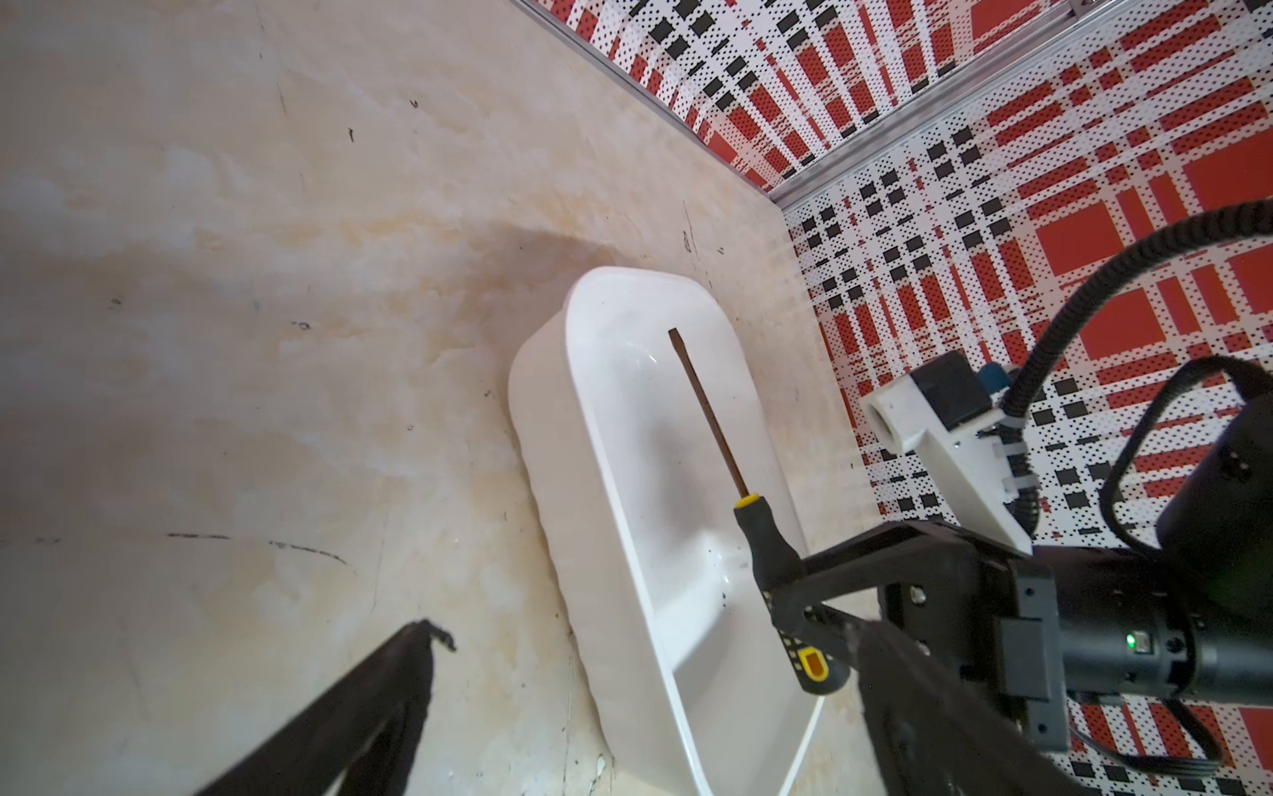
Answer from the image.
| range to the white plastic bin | 263 mm. |
